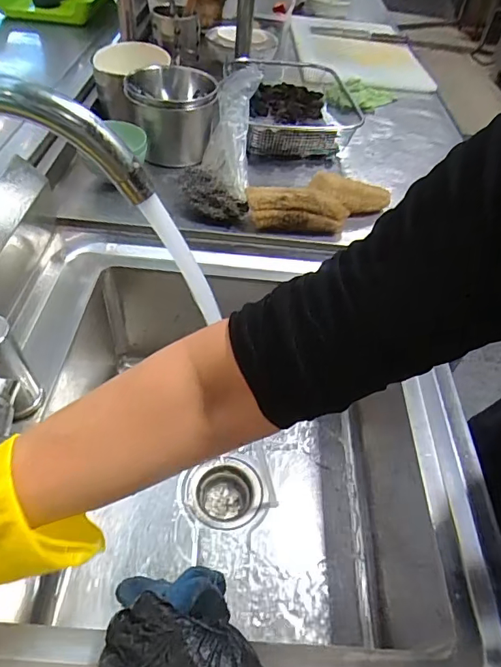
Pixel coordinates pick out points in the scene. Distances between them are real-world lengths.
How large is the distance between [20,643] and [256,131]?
853 mm

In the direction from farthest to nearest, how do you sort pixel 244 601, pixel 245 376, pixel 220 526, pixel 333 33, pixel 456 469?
pixel 333 33 → pixel 220 526 → pixel 244 601 → pixel 456 469 → pixel 245 376

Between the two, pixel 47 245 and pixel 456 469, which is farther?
pixel 47 245

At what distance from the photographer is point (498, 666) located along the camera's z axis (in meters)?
0.383

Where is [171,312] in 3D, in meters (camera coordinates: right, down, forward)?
(-0.133, -0.036, 0.797)

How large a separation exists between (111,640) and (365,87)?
125.9cm

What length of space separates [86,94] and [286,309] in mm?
903

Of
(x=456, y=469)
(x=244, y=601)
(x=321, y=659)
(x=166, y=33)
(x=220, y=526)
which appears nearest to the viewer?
(x=321, y=659)

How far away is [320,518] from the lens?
687 mm

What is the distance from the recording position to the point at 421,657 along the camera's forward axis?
0.387 meters

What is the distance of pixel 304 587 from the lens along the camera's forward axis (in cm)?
62.2

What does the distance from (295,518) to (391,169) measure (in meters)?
0.691

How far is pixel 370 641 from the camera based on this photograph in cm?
58.5

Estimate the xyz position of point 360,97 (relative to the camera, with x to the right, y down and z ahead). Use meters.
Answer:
(0.273, -0.588, 1.178)

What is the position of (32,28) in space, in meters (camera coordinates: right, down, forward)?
(-0.506, -0.708, 1.098)

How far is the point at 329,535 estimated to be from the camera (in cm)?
67.3

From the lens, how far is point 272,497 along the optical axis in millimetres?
699

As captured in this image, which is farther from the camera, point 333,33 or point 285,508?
point 333,33

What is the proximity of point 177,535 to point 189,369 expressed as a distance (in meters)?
0.454

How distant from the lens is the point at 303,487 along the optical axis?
0.710 metres

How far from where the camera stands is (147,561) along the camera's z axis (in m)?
0.628

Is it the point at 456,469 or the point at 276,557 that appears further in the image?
the point at 276,557

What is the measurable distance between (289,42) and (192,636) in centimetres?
151.3
